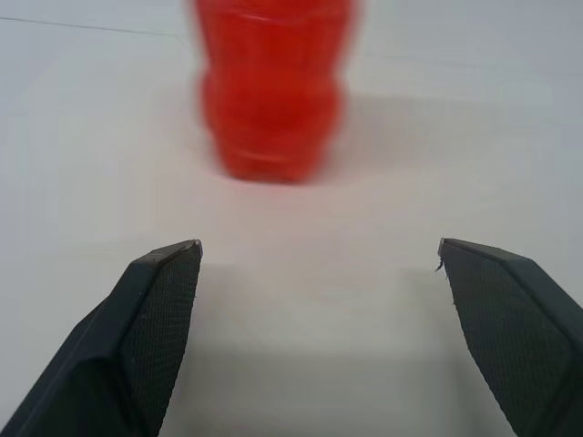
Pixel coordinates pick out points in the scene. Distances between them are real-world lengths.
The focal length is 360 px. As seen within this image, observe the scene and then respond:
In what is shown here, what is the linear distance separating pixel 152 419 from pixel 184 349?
0.061 feet

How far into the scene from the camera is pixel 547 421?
6.3 cm

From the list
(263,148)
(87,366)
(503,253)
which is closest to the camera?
(87,366)

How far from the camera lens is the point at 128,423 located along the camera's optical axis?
0.210ft

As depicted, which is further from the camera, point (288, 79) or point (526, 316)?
point (288, 79)

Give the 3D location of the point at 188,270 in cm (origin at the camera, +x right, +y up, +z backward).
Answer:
(-2.7, -1.3, -9.0)

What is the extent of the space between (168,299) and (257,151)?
0.071 meters

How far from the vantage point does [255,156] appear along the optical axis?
13.4 centimetres

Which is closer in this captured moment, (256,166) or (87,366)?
(87,366)

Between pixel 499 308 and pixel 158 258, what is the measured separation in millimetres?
74

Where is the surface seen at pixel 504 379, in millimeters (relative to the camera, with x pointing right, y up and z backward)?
(43, -33, -73)

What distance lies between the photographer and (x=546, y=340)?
6.3cm

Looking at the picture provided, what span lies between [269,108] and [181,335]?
7.5 centimetres

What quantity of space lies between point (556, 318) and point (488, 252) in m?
0.023

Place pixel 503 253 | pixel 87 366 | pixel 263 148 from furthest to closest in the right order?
pixel 263 148
pixel 503 253
pixel 87 366

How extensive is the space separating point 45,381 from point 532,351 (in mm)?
85

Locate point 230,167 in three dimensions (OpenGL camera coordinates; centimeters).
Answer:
(-2.5, 2.0, -14.2)

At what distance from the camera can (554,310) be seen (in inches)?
2.49

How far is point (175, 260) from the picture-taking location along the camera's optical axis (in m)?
0.082

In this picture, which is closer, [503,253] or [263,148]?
[503,253]

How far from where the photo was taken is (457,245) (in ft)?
0.311

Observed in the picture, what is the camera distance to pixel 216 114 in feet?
0.399

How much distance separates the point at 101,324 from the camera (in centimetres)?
6.2
